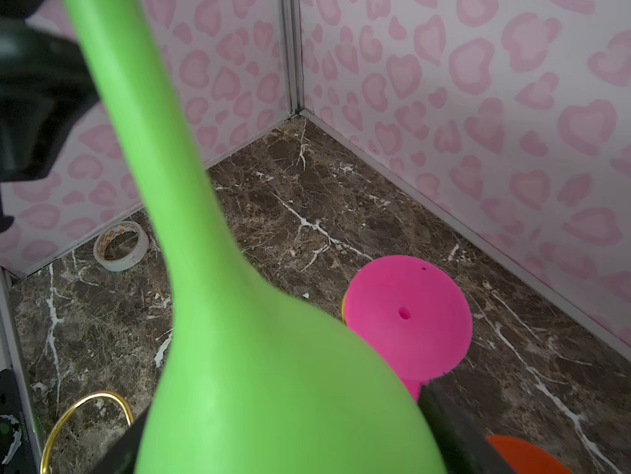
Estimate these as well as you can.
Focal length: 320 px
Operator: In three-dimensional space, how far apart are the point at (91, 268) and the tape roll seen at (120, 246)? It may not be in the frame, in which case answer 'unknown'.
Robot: 6.2 centimeters
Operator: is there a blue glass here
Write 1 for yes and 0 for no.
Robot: 0
